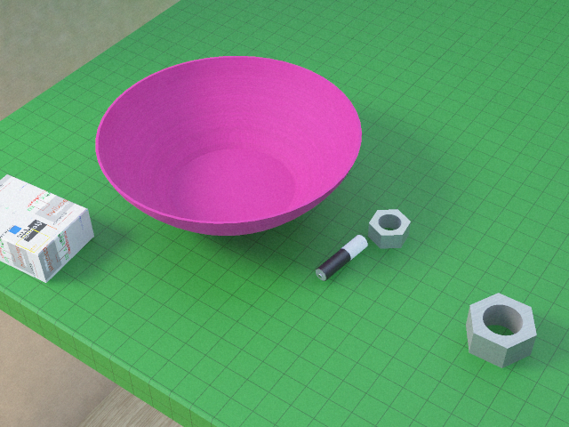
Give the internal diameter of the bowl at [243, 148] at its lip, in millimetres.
185 mm.

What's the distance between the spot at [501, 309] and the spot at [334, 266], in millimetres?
114 mm.

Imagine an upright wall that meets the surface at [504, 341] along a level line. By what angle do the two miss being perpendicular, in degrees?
1°.

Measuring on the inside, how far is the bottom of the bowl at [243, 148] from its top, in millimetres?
56 mm.

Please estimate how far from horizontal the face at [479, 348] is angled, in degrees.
90°.

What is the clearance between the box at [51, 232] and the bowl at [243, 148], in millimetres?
27 mm.

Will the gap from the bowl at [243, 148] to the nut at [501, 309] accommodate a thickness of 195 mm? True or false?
False.

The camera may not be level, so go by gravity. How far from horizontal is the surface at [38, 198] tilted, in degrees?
0°.

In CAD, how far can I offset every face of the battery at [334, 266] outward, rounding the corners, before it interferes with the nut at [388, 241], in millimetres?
8 mm.

